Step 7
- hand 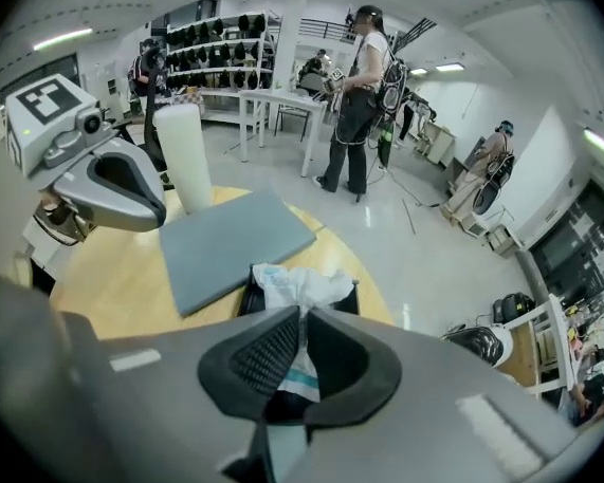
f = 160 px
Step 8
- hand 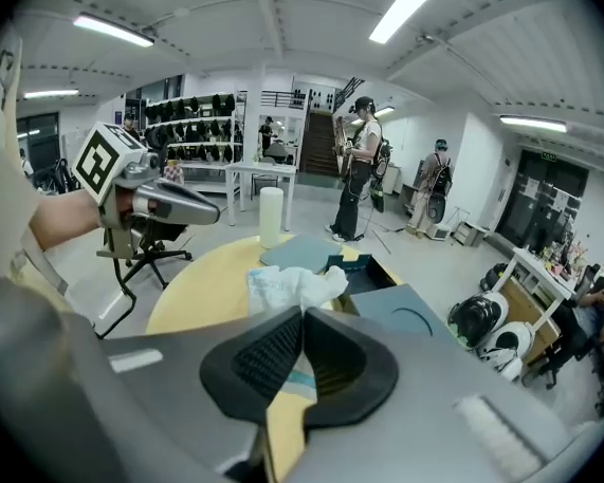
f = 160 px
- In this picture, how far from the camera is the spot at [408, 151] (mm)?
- Roughly 3148 mm
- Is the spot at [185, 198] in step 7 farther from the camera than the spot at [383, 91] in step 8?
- Nope
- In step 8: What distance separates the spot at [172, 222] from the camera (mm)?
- Roughly 163 mm
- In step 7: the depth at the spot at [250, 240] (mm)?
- Roughly 231 mm
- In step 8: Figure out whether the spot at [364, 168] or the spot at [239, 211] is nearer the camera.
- The spot at [364, 168]
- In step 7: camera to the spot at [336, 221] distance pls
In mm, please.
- Roughly 1392 mm
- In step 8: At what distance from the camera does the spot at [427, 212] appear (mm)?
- Roughly 2100 mm
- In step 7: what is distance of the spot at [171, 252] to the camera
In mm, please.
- Roughly 194 mm
